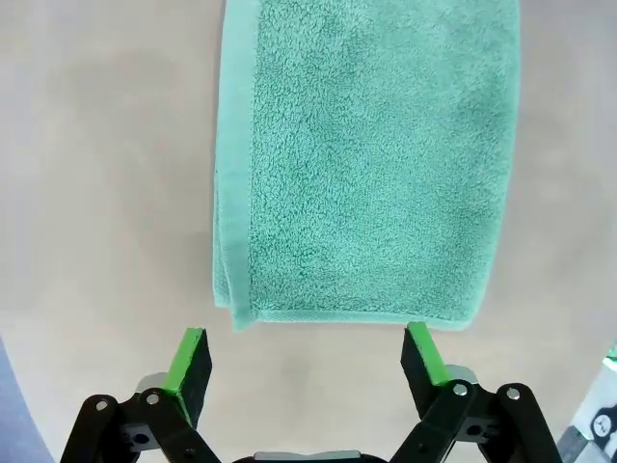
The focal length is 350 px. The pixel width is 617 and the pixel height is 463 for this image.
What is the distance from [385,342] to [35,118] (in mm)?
270

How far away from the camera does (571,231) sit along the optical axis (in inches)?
8.45

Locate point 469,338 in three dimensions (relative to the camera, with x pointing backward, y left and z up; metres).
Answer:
(-0.231, -0.118, -0.074)

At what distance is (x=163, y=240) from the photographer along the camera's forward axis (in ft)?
0.623

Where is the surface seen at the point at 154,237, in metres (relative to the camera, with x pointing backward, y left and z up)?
(-0.189, 0.088, 0.000)

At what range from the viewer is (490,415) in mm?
87

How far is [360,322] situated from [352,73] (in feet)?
0.486

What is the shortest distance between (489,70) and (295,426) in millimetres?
281

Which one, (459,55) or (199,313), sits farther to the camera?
(199,313)

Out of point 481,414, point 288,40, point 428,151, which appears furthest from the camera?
point 428,151

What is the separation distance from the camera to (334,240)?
196 millimetres

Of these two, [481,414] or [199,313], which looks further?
[199,313]

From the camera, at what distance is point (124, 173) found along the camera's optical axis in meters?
0.176

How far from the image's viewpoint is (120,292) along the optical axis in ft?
0.646

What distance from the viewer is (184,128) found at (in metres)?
0.173

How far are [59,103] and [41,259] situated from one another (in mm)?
102

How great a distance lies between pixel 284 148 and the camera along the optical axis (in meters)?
0.180

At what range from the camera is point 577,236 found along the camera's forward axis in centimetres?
21.7

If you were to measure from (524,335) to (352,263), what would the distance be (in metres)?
0.168

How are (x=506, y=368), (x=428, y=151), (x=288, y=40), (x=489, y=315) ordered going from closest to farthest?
(x=288, y=40) < (x=428, y=151) < (x=489, y=315) < (x=506, y=368)

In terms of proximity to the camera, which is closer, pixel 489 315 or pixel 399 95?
pixel 399 95

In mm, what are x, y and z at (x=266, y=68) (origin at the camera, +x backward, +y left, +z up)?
(-167, 21, 87)

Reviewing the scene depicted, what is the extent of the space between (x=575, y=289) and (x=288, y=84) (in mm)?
273
